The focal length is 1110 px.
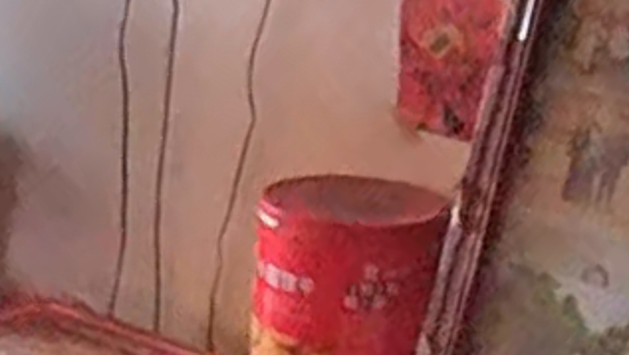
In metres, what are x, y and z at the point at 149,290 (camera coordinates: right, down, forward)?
(-0.172, 0.118, 1.156)

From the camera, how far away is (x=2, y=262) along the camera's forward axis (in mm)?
1342

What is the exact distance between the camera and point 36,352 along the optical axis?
3.285 feet

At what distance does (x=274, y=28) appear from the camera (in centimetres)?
101.5

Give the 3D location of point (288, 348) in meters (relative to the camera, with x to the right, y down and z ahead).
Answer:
(-0.020, 0.134, 0.872)

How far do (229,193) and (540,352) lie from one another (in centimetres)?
43.9

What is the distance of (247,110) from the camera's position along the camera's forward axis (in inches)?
41.61

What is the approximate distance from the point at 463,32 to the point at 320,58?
0.487 ft

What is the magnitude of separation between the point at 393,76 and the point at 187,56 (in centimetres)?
22.4

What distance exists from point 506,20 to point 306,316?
269 millimetres

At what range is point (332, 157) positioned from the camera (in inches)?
40.12

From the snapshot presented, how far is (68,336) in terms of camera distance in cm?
104.8

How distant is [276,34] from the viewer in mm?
1016

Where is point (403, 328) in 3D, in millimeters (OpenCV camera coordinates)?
(68, 114, 843)

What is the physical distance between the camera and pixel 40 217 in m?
1.334

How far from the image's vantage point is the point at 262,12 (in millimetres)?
1015

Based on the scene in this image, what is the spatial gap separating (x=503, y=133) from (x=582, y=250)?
0.323 ft

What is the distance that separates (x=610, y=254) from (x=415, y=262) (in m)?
0.156
